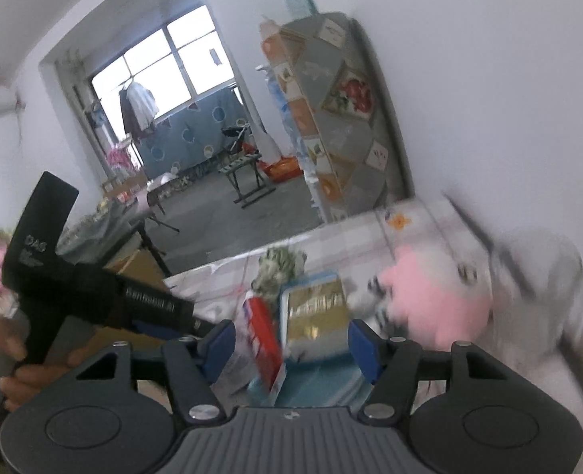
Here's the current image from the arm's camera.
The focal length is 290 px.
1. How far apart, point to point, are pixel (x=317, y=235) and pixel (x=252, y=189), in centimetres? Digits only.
191.6
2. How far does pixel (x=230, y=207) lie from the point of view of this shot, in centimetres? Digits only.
225.8
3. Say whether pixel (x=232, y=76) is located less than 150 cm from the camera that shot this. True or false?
false
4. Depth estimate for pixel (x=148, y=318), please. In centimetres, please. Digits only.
16.8
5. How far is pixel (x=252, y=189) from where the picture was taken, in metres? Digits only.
2.309
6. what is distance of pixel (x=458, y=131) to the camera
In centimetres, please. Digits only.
32.6
